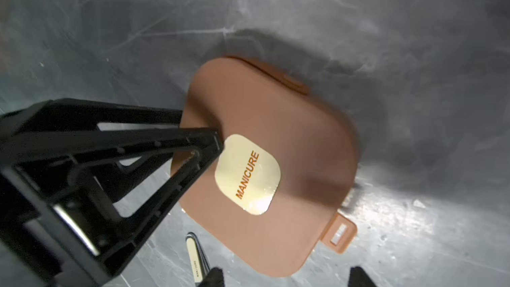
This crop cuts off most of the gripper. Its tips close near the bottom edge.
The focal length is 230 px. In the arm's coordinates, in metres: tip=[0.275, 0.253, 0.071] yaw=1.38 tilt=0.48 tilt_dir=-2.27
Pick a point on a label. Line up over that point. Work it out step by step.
Label: at (248, 170)
Going straight down, the gripper lands at: (302, 235)
Gap right in the image ≈ -0.034 m
Gap up in the image ≈ 0.031 m
Image right, in the arm's axes = (cos(yaw), sin(yaw)) = (cos(1.38), sin(1.38)) = (0.190, 0.982)
Image up, in the arm's axes = (-sin(yaw), cos(yaw)) = (-0.982, 0.190)
Move = gap right × image right + gap up × image up = -0.034 × (0.190, 0.982) + 0.031 × (-0.982, 0.190) = (-0.037, -0.027) m
Target = tip + move = (0.275, 0.253) + (-0.037, -0.027) = (0.238, 0.226) m
Distance to move = √((-0.037)² + (-0.027)²) = 0.046 m
Lined up to begin with (within 0.02 m)? 0.046 ≥ 0.02, so no
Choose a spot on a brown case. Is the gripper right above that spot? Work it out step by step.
Brown case: at (243, 98)
Going straight down, the gripper lands at: (302, 235)
Gap right in the image ≈ -0.036 m
Gap up in the image ≈ 0.068 m
Image right, in the arm's axes = (cos(yaw), sin(yaw)) = (cos(1.38), sin(1.38)) = (0.190, 0.982)
Image up, in the arm's axes = (-sin(yaw), cos(yaw)) = (-0.982, 0.190)
Move = gap right × image right + gap up × image up = -0.036 × (0.190, 0.982) + 0.068 × (-0.982, 0.190) = (-0.074, -0.022) m
Target = tip + move = (0.275, 0.253) + (-0.074, -0.022) = (0.201, 0.231) m
Distance to move = √((-0.074)² + (-0.022)²) = 0.077 m
Lined up (within 0.02 m)? 0.077 ≥ 0.02, so no
